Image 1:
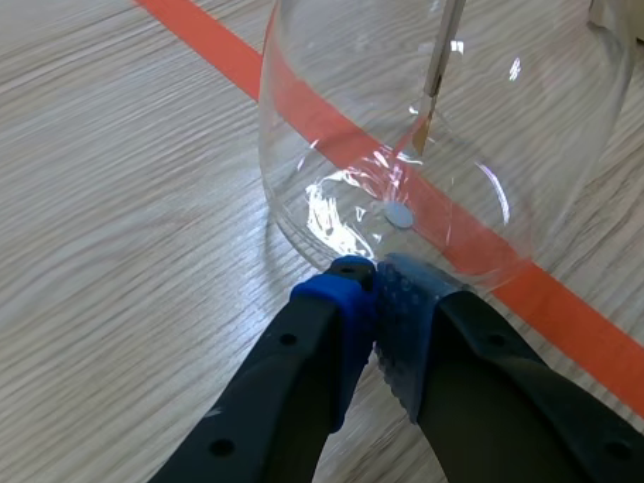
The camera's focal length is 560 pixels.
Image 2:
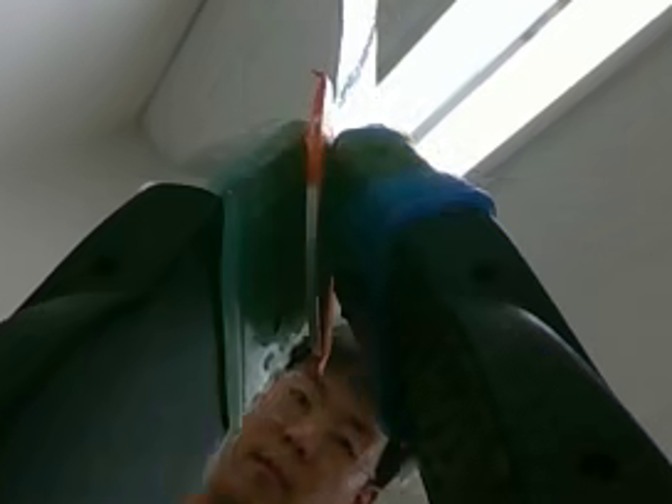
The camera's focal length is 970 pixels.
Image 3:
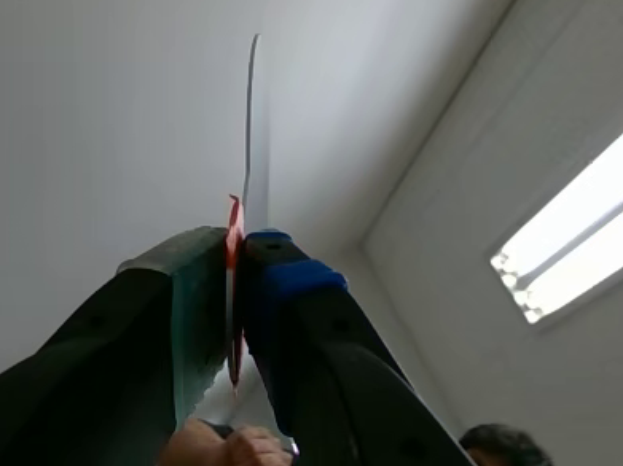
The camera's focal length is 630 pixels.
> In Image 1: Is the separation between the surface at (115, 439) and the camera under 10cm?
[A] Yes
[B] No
B
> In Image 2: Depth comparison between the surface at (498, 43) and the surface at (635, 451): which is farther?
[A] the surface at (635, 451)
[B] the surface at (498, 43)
B
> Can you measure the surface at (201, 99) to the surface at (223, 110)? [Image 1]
1.1cm
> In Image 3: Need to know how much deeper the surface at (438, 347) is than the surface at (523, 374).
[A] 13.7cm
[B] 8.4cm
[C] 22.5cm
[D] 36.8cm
D
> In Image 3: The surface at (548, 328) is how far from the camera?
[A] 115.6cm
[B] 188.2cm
B
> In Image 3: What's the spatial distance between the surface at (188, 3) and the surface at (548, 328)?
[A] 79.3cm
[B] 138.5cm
B
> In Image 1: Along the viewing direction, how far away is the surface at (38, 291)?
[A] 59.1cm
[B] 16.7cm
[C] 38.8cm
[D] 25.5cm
B
